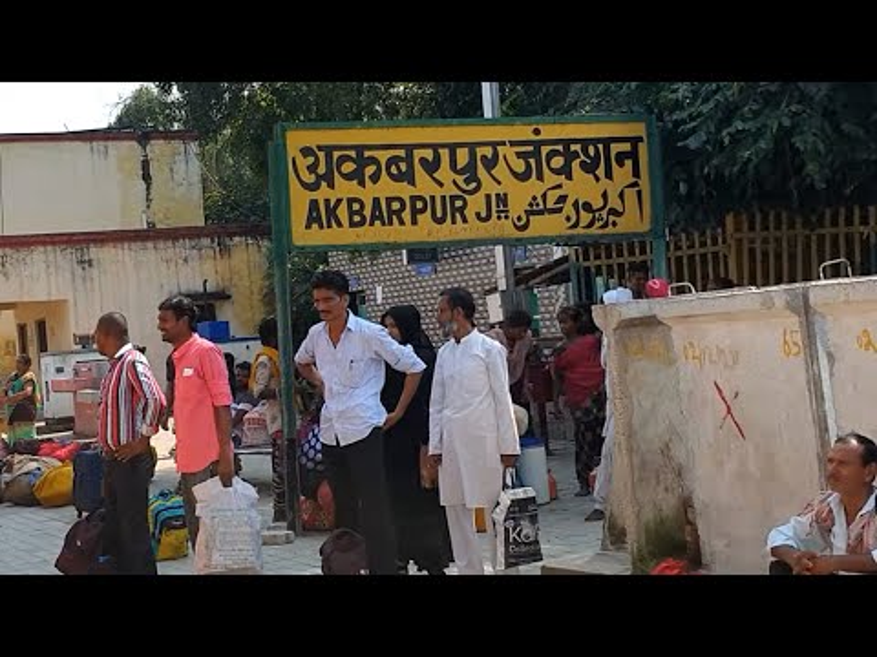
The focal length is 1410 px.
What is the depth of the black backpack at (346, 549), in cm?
734.0
